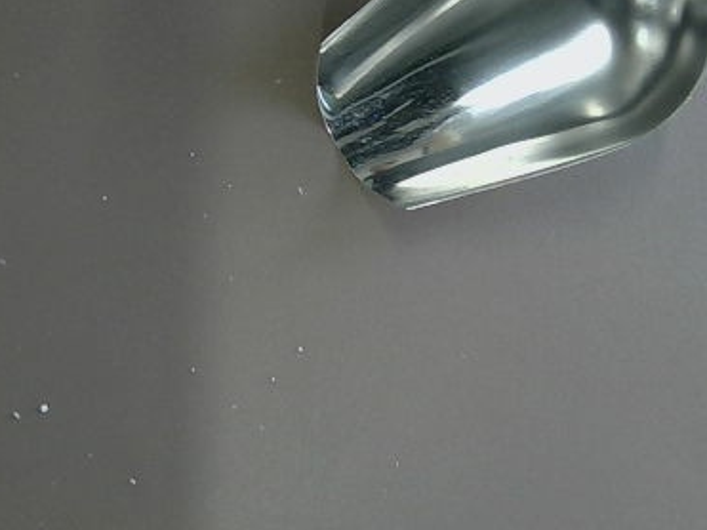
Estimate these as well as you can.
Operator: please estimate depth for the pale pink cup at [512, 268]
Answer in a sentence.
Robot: I can't spot any pale pink cup.
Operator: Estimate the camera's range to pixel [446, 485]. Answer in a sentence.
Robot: It's roughly 14.4in from the lens.
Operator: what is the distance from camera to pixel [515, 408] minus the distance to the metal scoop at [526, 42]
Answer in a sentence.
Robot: The gap is 2.0in.
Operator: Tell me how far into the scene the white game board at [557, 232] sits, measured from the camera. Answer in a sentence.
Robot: The camera can't see the white game board from here.
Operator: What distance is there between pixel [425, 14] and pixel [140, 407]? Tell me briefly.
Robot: Just about 7.4in.
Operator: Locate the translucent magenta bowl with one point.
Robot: The camera can't see the translucent magenta bowl from here.
